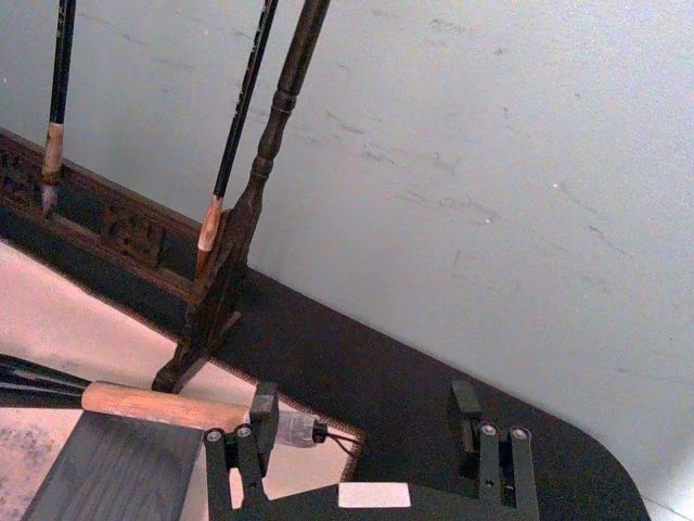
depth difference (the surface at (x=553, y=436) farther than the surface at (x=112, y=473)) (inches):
8.1
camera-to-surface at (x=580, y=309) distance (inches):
15.8
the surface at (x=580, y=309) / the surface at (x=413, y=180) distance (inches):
7.9
